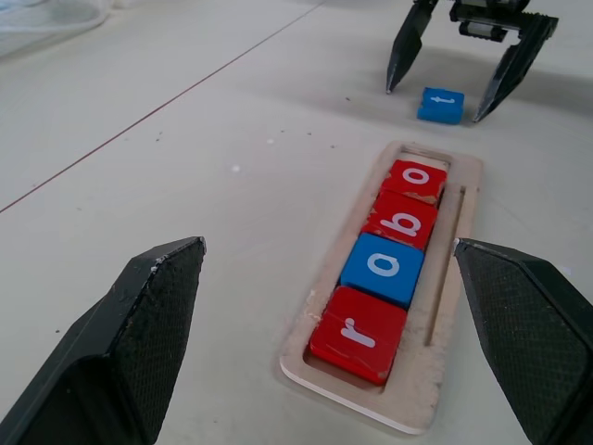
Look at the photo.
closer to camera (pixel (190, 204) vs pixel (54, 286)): pixel (54, 286)
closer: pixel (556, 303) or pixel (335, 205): pixel (556, 303)
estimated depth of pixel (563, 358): 0.06 metres
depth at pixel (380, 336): 0.14 metres
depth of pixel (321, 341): 0.14 metres
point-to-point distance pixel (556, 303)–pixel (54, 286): 0.19 metres
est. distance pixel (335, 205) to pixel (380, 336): 0.09 metres
